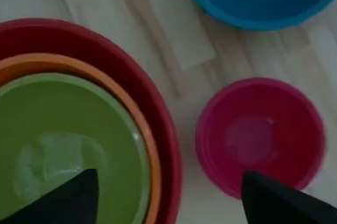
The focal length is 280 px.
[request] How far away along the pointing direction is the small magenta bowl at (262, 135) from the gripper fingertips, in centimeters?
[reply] The small magenta bowl at (262, 135) is 18.9 centimeters ahead.
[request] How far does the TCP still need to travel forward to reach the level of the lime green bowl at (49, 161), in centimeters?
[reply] Approx. 18.4 centimeters.
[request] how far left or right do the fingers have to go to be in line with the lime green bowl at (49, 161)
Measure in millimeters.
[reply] Maybe 113 millimeters left.
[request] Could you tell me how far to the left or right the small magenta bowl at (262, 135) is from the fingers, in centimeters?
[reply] Approximately 11.9 centimeters right.
